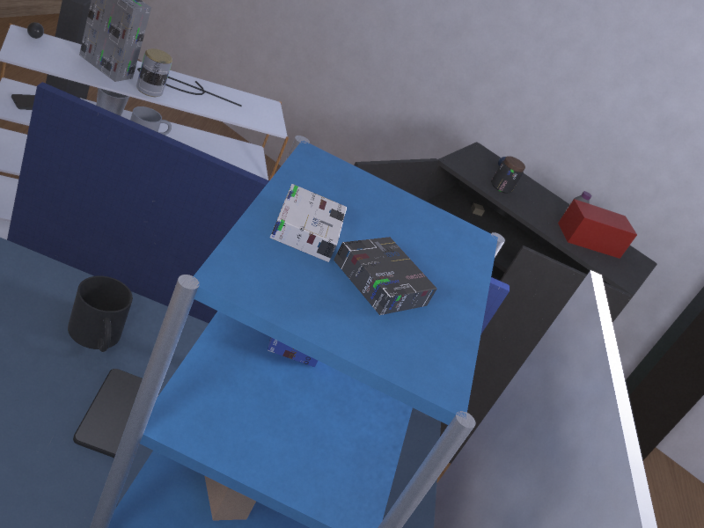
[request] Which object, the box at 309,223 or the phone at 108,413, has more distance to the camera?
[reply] The phone is further.
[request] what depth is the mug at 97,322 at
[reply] Roughly 1.27 metres from the viewpoint.
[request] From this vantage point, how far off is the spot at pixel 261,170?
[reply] About 2.47 metres.
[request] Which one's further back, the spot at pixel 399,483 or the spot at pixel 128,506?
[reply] The spot at pixel 399,483 is further away.
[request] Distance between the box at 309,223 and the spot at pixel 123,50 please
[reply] Somewhere around 1.45 metres.
